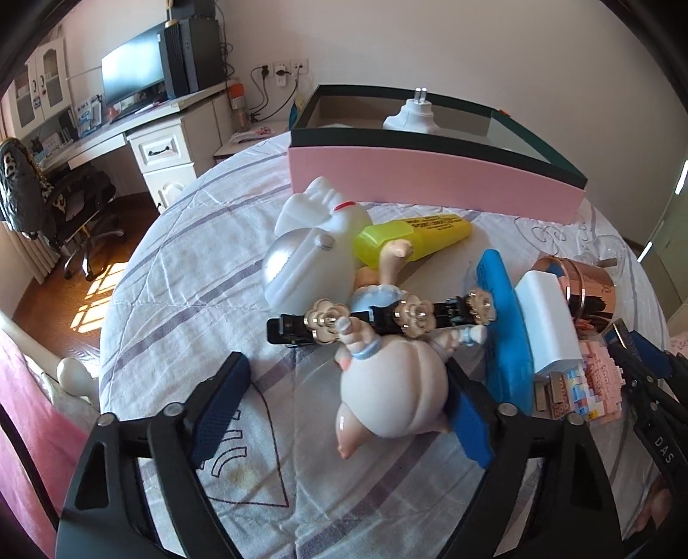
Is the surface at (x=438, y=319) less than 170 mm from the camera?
Yep

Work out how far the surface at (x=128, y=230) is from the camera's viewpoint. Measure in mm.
About 1343 mm

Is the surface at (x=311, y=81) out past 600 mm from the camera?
Yep

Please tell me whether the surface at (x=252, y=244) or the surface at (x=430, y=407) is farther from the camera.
The surface at (x=252, y=244)

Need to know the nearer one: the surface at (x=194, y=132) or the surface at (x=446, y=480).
The surface at (x=446, y=480)

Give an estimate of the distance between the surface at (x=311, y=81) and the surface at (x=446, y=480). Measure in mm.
About 1425 mm

